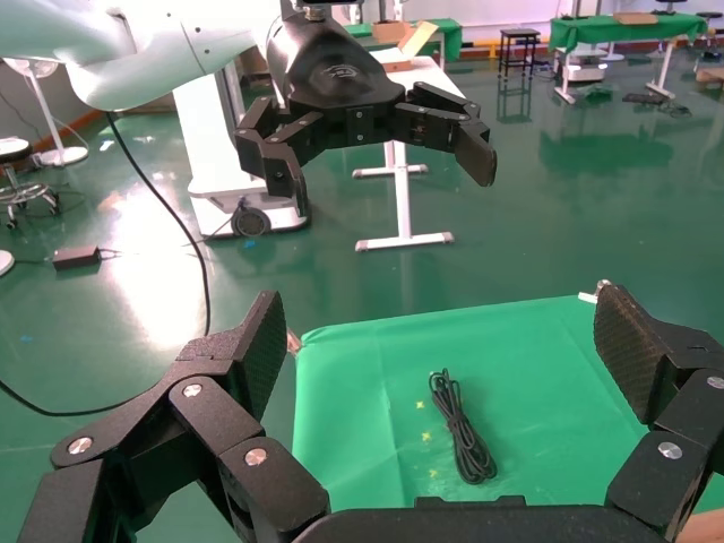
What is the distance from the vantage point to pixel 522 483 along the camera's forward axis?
62.7 centimetres

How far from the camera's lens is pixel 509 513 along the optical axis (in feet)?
0.220

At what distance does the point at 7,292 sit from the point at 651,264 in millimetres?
1746

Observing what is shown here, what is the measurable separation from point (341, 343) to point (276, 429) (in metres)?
0.189

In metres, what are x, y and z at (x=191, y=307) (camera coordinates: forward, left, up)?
(1.305, 0.432, -0.092)

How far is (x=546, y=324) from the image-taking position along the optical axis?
0.891 metres

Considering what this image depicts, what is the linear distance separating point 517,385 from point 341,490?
32.1 centimetres

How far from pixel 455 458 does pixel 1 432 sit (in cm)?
81.2

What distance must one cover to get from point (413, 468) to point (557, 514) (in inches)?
25.48

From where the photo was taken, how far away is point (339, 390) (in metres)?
0.805

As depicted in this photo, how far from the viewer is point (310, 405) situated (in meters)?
0.783

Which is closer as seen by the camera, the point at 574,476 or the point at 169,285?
the point at 574,476

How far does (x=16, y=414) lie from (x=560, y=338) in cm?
101.3

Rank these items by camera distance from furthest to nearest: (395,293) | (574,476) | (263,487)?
(395,293) → (574,476) → (263,487)

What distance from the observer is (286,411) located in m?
0.822

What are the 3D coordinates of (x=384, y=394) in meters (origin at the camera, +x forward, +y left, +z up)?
(0.787, -0.036, -0.196)

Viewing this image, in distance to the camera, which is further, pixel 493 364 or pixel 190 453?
pixel 493 364

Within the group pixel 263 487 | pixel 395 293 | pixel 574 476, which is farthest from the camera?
pixel 395 293

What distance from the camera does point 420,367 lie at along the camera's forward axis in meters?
0.833

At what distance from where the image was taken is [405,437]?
0.712m

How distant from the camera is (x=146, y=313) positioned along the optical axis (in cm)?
130.0

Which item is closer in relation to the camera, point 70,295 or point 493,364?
point 493,364

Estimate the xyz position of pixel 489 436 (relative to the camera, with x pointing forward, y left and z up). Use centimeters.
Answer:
(69.8, -18.5, -23.9)
